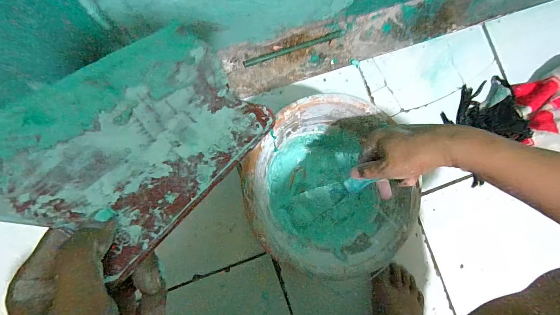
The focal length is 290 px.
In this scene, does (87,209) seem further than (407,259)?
No

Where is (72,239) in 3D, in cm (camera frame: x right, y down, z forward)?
(-12.2, 4.8, 16.9)

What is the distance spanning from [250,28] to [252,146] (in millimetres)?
336

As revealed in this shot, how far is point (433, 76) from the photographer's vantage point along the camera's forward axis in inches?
24.14

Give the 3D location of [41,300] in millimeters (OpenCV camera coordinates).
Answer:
(-130, 78, 157)

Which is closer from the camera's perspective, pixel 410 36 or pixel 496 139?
pixel 496 139

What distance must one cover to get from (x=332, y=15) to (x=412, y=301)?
56.3 cm

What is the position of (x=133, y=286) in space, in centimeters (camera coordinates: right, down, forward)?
(-8.9, 7.9, 17.5)

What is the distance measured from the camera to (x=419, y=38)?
2.019ft

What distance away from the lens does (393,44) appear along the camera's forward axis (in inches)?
24.14

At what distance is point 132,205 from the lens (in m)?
0.19

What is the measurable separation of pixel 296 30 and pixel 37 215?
518 millimetres

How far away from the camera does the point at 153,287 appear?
180 mm

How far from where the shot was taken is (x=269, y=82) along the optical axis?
0.58 metres

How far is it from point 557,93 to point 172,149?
757 mm

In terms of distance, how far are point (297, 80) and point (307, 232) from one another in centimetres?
30.1

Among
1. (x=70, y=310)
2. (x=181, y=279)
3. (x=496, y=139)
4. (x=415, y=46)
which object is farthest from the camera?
(x=415, y=46)

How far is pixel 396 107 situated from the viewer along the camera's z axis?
596 millimetres

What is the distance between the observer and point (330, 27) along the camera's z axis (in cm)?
59.5

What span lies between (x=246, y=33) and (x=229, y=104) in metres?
0.31

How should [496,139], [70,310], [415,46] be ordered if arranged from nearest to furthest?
[70,310], [496,139], [415,46]

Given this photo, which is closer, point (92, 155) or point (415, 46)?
point (92, 155)

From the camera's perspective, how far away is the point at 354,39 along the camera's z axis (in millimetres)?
605
